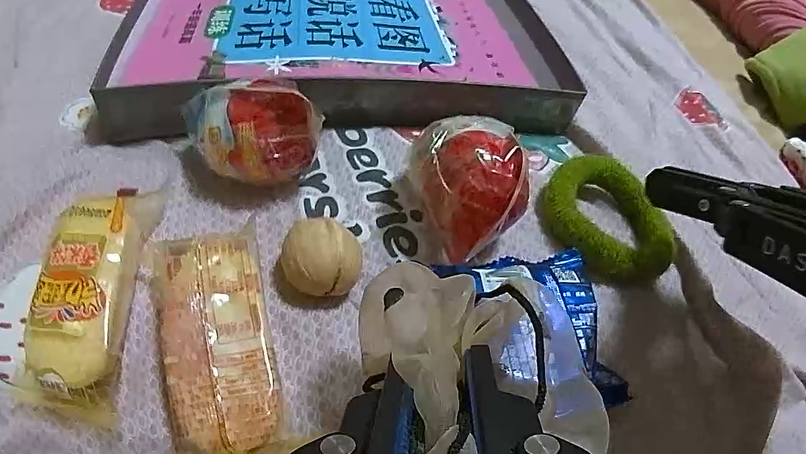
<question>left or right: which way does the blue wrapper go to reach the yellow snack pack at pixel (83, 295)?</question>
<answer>left</answer>
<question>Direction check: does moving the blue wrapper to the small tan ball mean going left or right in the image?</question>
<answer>left</answer>
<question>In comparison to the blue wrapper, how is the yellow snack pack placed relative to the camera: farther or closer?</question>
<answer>closer</answer>
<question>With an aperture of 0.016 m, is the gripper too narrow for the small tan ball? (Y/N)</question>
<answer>Y</answer>
